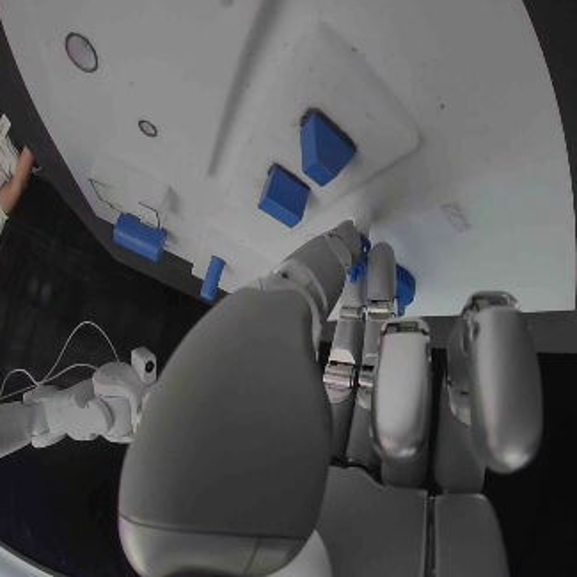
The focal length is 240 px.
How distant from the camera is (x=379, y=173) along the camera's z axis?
10.5 cm

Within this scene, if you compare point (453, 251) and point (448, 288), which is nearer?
point (453, 251)

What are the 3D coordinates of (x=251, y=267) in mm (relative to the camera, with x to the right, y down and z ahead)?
(-37, -17, 238)

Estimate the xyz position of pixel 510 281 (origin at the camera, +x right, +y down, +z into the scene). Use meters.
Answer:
(0.148, -0.009, 0.118)

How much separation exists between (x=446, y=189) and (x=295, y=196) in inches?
2.87

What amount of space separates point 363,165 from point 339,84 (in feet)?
0.109

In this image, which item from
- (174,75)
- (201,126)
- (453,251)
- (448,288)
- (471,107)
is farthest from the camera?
(448,288)

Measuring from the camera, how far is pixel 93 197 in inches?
9.13

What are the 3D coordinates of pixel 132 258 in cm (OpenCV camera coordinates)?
(-37.0, -6.5, 49.9)

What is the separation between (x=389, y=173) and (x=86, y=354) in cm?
138.3

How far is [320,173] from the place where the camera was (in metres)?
0.085

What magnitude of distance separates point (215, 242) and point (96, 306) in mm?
1236

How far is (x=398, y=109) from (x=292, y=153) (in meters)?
0.049

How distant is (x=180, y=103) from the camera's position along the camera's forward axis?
9.3 cm

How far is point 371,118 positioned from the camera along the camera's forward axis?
0.248ft

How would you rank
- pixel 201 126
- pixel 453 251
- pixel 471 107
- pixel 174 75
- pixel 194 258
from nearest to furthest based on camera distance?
pixel 471 107, pixel 174 75, pixel 201 126, pixel 453 251, pixel 194 258

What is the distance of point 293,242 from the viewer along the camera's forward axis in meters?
0.193

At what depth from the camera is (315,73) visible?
0.069 metres

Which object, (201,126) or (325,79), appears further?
(201,126)

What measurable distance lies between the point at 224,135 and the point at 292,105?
49mm

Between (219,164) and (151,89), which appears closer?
(151,89)

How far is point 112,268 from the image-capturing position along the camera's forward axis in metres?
1.098

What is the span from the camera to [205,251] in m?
0.241
